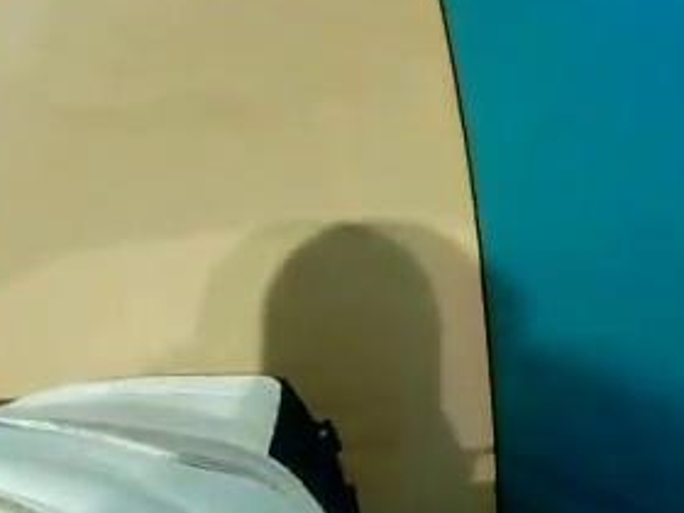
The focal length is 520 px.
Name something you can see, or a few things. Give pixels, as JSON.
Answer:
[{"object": "white shoe", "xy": [125, 506]}]

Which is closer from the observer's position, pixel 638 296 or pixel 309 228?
pixel 638 296

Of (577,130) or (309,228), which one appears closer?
(577,130)

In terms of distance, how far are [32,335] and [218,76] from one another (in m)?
0.100

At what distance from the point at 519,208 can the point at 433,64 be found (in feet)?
0.219

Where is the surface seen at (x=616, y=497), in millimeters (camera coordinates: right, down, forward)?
(55, 46, 83)

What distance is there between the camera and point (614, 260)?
0.291ft

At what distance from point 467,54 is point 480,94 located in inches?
0.68

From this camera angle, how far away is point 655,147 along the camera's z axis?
74 mm

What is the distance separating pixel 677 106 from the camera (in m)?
0.068

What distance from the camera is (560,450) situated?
0.351 feet

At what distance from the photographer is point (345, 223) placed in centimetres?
15.3

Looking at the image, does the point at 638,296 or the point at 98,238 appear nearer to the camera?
the point at 638,296

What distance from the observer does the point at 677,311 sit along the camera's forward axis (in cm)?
7.0

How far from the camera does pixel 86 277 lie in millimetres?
144

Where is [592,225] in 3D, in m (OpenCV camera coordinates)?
(0.050, -0.008, 0.096)

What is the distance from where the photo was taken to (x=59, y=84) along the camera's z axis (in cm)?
15.4
